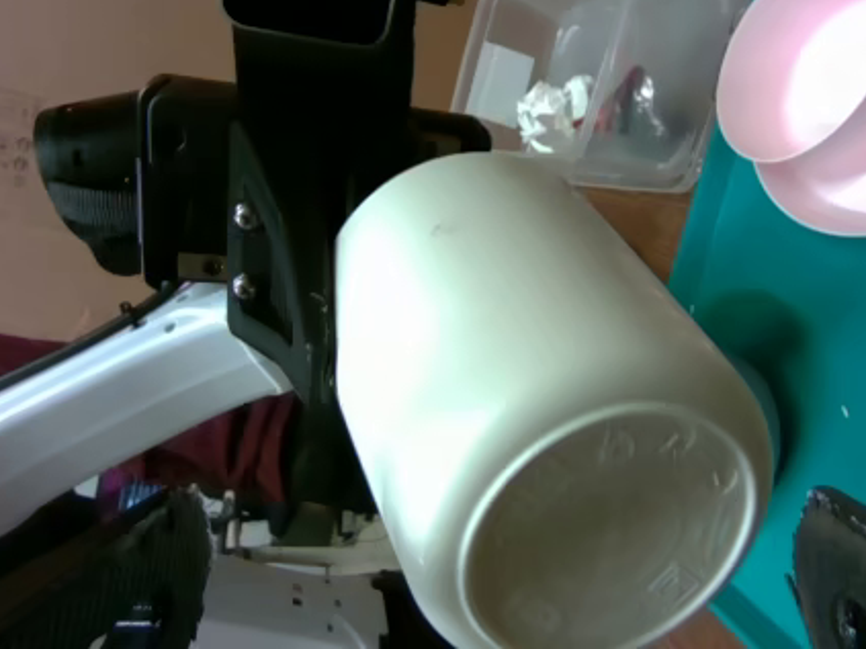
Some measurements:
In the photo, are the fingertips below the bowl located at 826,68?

Yes.

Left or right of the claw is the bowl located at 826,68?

Easy: right.

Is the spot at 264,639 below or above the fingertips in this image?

The spot at 264,639 appears below the fingertips in the image.

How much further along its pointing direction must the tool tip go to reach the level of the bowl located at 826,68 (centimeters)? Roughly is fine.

33 cm along the approach axis.

